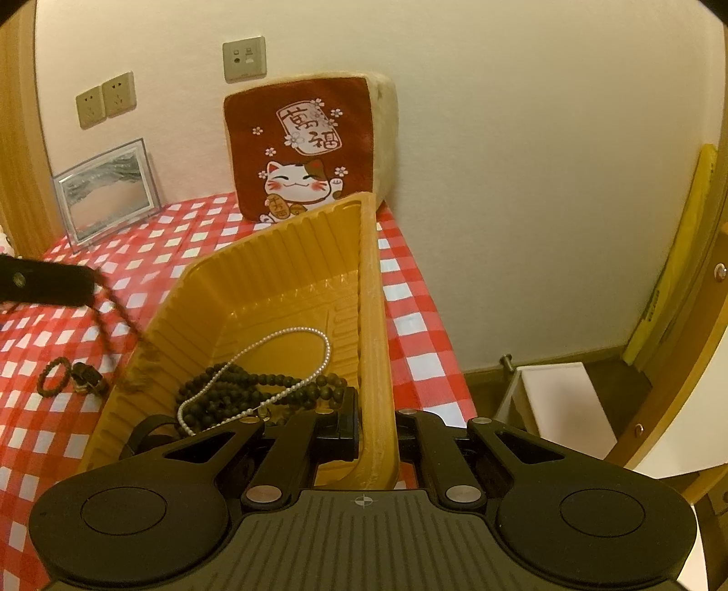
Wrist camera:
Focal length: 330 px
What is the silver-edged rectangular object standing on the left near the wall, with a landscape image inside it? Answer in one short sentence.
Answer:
It is a picture frame.
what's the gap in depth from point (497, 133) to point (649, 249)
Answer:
approx. 245 mm
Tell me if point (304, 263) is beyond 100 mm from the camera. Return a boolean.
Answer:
true
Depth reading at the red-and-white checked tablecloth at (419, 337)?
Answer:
approx. 307 mm
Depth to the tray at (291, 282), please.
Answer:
approx. 328 mm
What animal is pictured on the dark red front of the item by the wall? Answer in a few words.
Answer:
A smiling white cartoon cat
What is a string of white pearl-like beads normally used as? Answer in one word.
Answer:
Jewelry
